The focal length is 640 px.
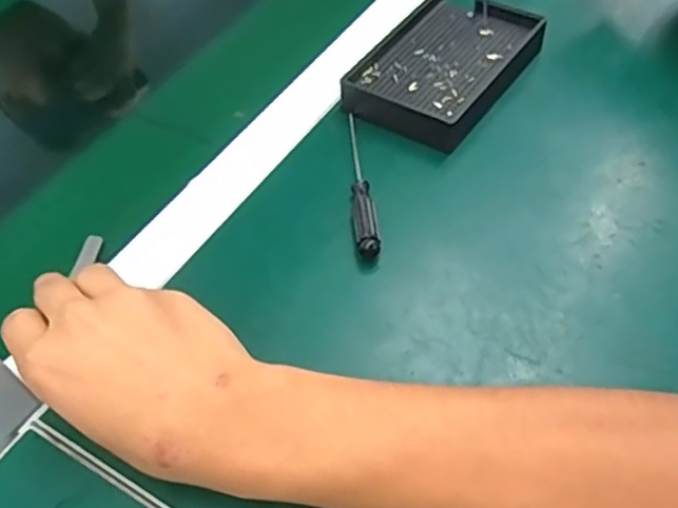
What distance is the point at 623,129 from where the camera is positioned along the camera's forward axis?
0.446 meters

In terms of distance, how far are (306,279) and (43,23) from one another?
908 millimetres

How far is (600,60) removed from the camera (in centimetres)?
50.2

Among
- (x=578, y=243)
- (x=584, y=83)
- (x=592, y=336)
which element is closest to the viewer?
(x=592, y=336)

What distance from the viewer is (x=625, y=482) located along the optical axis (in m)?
0.223

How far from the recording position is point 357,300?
362 mm

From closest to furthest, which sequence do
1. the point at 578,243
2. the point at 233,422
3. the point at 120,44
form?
1. the point at 233,422
2. the point at 578,243
3. the point at 120,44

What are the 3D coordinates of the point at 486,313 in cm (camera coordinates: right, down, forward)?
(8.1, 3.4, 34.8)

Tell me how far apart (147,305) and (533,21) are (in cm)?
35.6

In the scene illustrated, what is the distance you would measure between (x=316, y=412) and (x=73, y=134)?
1002 millimetres

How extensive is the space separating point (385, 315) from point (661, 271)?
0.520ft

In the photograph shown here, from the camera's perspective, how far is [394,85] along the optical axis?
46.2 centimetres

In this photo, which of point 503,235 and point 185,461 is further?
point 503,235

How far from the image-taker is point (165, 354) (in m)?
0.269

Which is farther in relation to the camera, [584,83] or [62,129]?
[62,129]

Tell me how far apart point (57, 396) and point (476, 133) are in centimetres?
31.1

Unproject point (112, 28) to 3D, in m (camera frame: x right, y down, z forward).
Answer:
(-0.360, -0.348, 1.078)

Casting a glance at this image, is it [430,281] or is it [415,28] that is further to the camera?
[415,28]

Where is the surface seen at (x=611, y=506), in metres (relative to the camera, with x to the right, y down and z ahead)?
(0.100, 0.093, 0.222)

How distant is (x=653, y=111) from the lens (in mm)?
457

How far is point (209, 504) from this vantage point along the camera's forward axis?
285 mm

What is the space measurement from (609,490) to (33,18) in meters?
1.120

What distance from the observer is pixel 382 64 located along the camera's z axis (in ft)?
1.567
